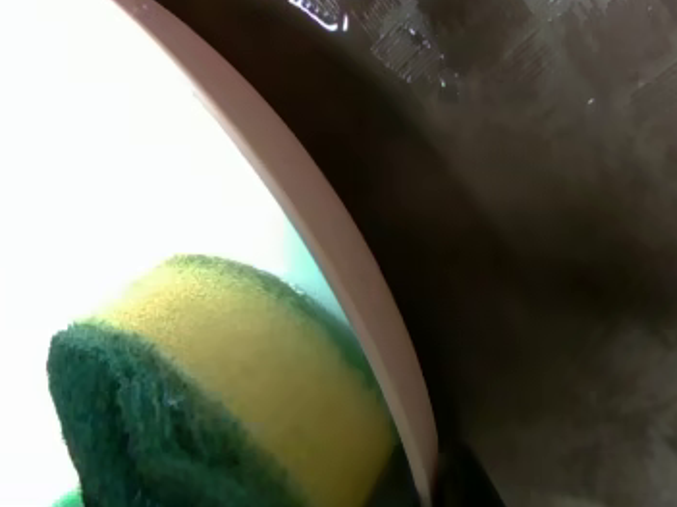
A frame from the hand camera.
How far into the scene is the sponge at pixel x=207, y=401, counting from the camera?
Roughly 8.4cm.
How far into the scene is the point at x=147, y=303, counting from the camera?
Roughly 9.5cm.
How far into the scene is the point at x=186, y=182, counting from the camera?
Roughly 10.4cm.
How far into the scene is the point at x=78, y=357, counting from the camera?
Roughly 9.1cm.
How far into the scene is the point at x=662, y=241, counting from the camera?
Roughly 6.9cm.
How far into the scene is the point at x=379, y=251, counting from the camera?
Roughly 9.4cm.
